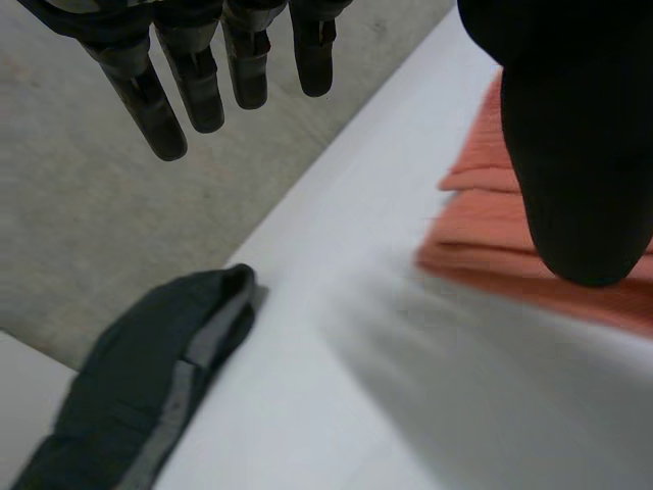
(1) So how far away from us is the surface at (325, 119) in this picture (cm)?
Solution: ~70.8 cm.
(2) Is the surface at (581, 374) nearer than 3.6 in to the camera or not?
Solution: No.
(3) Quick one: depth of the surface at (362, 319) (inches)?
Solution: ~11.4 in.
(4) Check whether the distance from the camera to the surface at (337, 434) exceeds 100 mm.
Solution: Yes.
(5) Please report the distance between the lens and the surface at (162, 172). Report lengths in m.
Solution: ~0.640 m.
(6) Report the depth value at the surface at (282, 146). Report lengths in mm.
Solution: ~694 mm.
